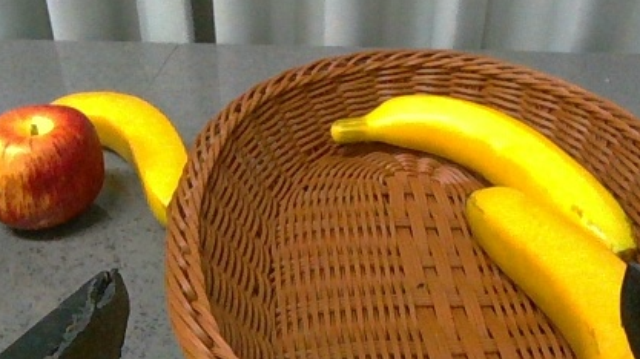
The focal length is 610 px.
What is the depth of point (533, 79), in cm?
39.9
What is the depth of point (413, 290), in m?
0.307
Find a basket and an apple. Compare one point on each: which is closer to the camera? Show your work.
Basket: at (347, 326), depth ≈ 28.6 cm
Apple: at (37, 152), depth ≈ 33.7 cm
Depths: 28.6 < 33.7
Closer to the camera: basket
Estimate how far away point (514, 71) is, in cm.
40.7
